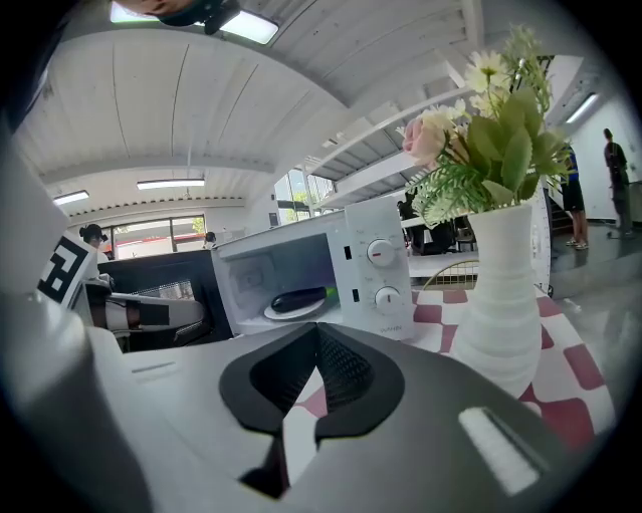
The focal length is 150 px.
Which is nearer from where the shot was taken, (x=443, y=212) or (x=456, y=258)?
(x=443, y=212)

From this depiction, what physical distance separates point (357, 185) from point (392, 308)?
1366 mm

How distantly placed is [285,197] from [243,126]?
9.520ft

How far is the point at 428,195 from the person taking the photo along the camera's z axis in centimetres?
9.8

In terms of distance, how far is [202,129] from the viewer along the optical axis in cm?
135.1

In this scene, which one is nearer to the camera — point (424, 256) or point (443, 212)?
point (443, 212)

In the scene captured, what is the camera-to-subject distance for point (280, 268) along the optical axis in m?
0.590

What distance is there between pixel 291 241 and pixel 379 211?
168 millimetres

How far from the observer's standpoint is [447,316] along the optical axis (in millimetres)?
264

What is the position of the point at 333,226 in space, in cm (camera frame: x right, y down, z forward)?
(2.1, -5.3, 26.2)

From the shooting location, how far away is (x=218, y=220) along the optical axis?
139.24 inches

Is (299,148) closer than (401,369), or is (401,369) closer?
(401,369)

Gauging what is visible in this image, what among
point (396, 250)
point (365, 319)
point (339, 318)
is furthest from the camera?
point (339, 318)

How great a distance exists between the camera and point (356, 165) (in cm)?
167.8

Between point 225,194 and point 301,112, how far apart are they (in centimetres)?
301.9

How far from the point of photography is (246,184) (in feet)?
11.096

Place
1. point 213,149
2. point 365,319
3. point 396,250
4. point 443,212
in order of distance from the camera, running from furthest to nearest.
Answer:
point 213,149, point 365,319, point 396,250, point 443,212

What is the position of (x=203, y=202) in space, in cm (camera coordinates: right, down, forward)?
(-311.6, -140.9, 327.6)

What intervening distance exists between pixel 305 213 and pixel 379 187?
345.3 centimetres

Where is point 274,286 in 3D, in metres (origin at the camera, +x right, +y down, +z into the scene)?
(-0.180, 0.118, 0.573)

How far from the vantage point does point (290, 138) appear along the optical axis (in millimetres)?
2174

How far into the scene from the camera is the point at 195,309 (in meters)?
0.137

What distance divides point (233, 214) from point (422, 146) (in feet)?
15.305
